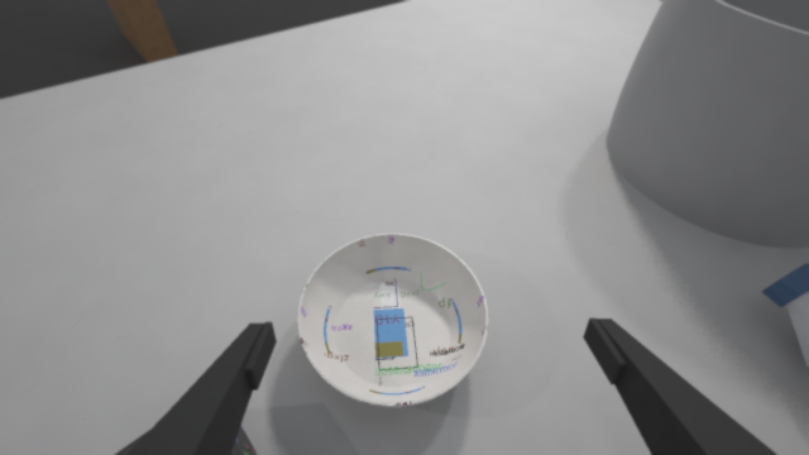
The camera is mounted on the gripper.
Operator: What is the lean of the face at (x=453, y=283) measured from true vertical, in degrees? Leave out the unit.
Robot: 35
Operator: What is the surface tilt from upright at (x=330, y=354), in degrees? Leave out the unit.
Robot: 45
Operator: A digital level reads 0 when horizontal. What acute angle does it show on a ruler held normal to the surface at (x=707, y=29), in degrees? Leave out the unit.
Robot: 0
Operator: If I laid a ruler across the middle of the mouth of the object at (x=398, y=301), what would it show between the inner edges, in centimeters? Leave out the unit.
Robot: 10.6
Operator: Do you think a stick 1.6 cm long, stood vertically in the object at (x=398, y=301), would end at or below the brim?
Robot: Yes
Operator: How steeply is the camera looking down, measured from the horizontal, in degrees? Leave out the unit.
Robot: 49
